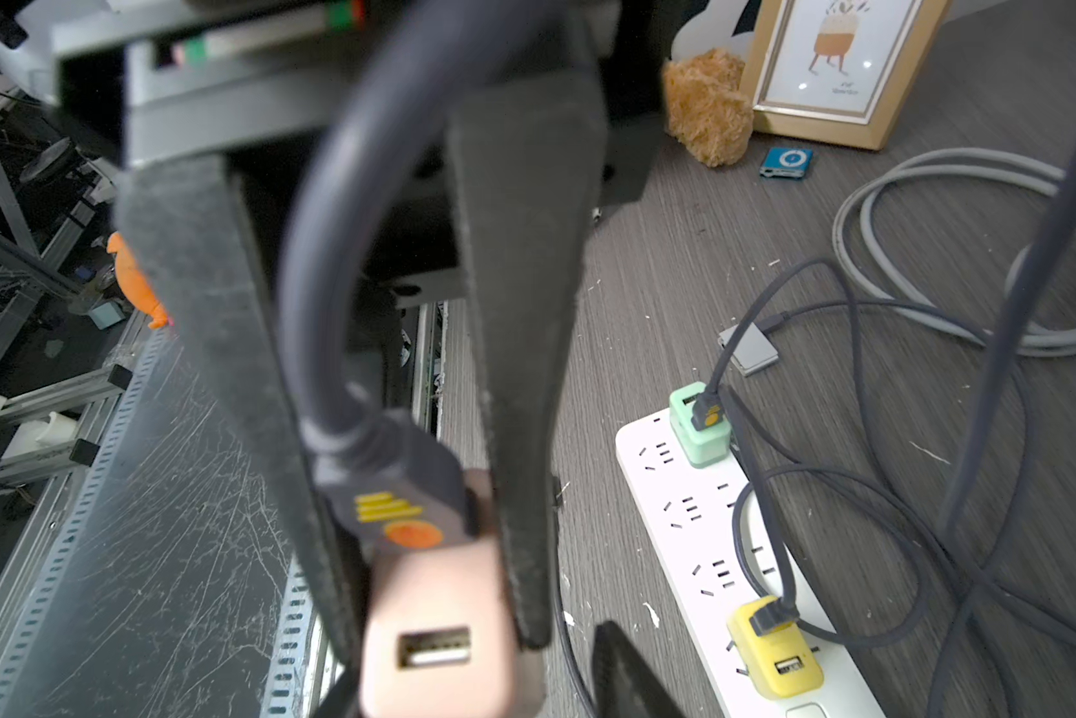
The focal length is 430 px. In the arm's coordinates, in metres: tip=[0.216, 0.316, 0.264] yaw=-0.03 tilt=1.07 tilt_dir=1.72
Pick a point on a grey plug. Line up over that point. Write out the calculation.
Grey plug: pixel (399, 500)
Where the gripper would land: (506, 640)
Gap right in the picture ≈ -0.002 m
Gap up in the picture ≈ 0.014 m
Picture right, in the arm's axes = (cos(yaw), sin(yaw)) = (cos(-0.03), sin(-0.03)) = (1.000, -0.030)
Picture up, in the arm's axes = (-sin(yaw), cos(yaw)) = (0.030, 1.000)
Move = gap right * picture right + gap up * picture up = -0.002 * (1.000, -0.030) + 0.014 * (0.030, 1.000) = (-0.002, 0.014) m
Goal = tip + move = (0.216, 0.316) + (-0.002, 0.014) = (0.214, 0.330) m
Distance to move = sqrt((-0.002)^2 + 0.014^2) = 0.014 m
Lined up already (within 0.02 m)? 0.014 < 0.02, so yes
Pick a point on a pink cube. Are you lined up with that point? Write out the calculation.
Pink cube: pixel (449, 665)
Where the gripper would land: (506, 640)
Gap right in the picture ≈ -0.001 m
Gap up in the picture ≈ -0.006 m
Picture right, in the arm's axes = (cos(yaw), sin(yaw)) = (cos(-0.03), sin(-0.03)) = (1.000, -0.030)
Picture up, in the arm's axes = (-sin(yaw), cos(yaw)) = (0.030, 1.000)
Move = gap right * picture right + gap up * picture up = -0.001 * (1.000, -0.030) + (-0.006) * (0.030, 1.000) = (-0.001, -0.006) m
Goal = tip + move = (0.216, 0.316) + (-0.001, -0.006) = (0.215, 0.310) m
Distance to move = sqrt((-0.001)^2 + (-0.006)^2) = 0.006 m
Lined up (within 0.02 m)? 0.006 < 0.02, so yes
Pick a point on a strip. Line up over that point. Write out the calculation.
Strip: pixel (657, 497)
Where the gripper would land: (506, 640)
Gap right in the picture ≈ 0.043 m
Gap up in the picture ≈ 0.102 m
Picture right, in the arm's axes = (cos(yaw), sin(yaw)) = (cos(-0.03), sin(-0.03)) = (1.000, -0.030)
Picture up, in the arm's axes = (-sin(yaw), cos(yaw)) = (0.030, 1.000)
Move = gap right * picture right + gap up * picture up = 0.043 * (1.000, -0.030) + 0.102 * (0.030, 1.000) = (0.046, 0.101) m
Goal = tip + move = (0.216, 0.316) + (0.046, 0.101) = (0.262, 0.417) m
Distance to move = sqrt(0.046^2 + 0.101^2) = 0.111 m
Lined up already (within 0.02 m)? 0.111 >= 0.02, so no
